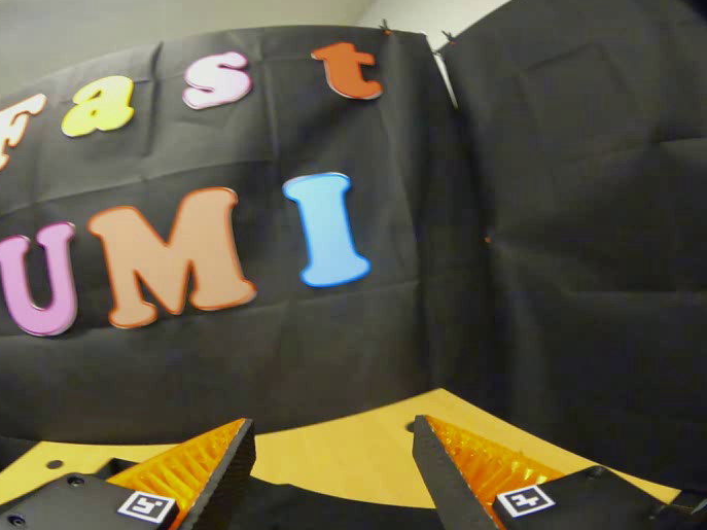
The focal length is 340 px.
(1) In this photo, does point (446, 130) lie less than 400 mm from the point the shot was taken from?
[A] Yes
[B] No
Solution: [B] No
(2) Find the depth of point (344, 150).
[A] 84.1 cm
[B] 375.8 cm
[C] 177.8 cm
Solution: [A] 84.1 cm
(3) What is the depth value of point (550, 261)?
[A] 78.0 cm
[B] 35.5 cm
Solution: [A] 78.0 cm
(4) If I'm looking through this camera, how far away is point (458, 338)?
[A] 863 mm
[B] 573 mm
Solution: [A] 863 mm
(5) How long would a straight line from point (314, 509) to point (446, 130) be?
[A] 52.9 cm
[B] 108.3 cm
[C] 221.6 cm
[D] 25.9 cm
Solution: [B] 108.3 cm
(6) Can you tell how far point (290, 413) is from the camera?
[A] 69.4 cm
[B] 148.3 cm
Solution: [A] 69.4 cm
